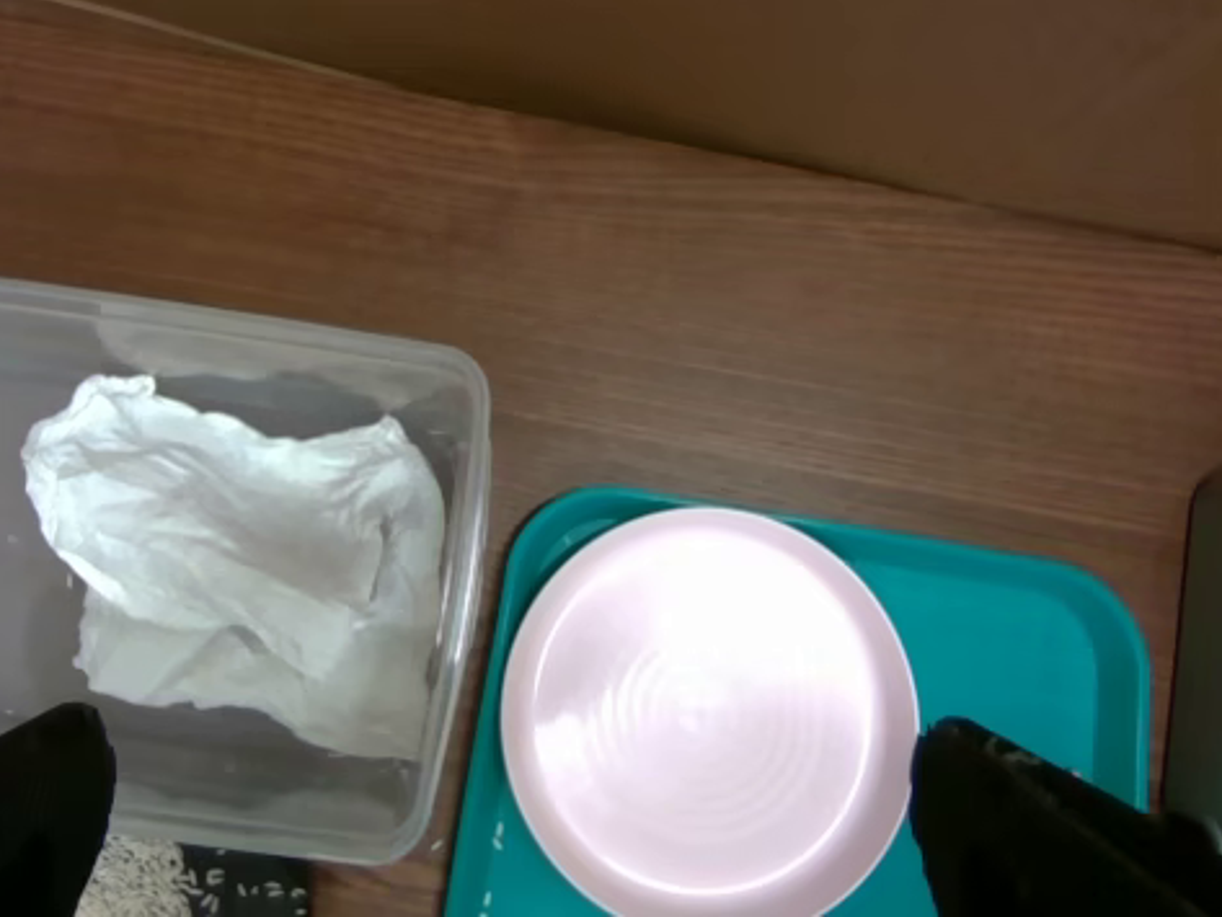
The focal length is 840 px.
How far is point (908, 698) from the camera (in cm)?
37.9
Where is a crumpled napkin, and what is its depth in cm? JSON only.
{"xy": [246, 556], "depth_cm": 34.4}
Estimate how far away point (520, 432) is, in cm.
42.0
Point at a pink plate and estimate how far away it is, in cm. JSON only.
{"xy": [706, 711], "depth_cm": 39.3}
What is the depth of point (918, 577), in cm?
40.8
